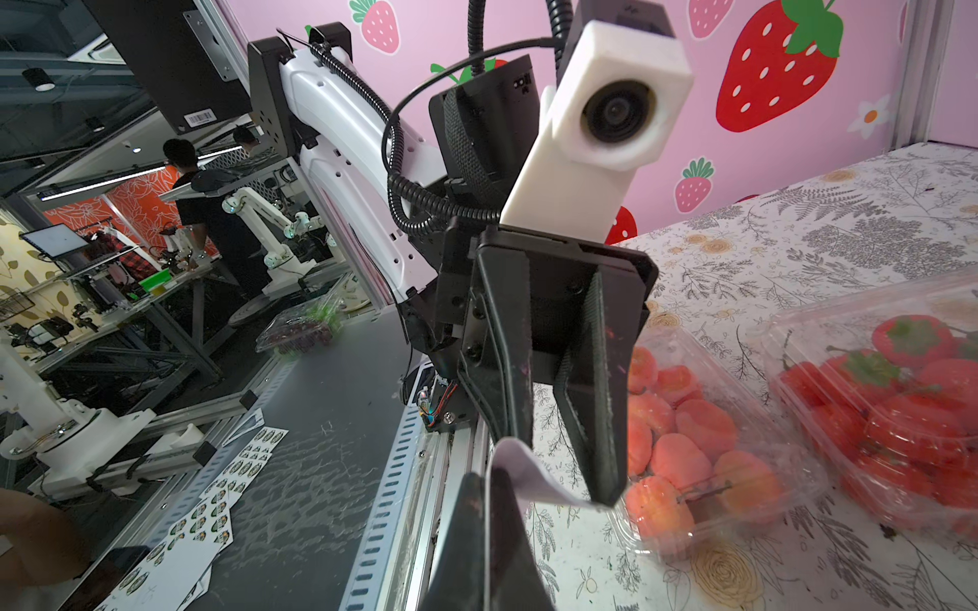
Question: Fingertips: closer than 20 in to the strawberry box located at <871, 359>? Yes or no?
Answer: Yes.

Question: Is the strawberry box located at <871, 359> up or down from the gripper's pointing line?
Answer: Down.

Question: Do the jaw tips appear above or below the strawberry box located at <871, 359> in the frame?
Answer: Below.

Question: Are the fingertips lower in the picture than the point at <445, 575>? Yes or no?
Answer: No.

